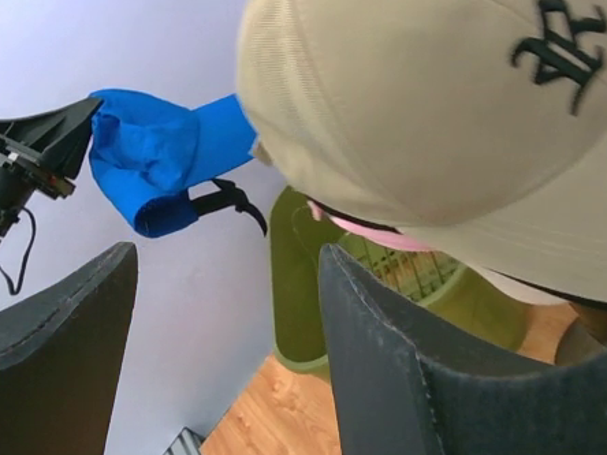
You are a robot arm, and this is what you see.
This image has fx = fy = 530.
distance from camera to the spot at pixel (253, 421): 85.6 cm
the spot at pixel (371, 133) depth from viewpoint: 22.3 cm
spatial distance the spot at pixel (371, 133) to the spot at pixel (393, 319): 14.0 cm
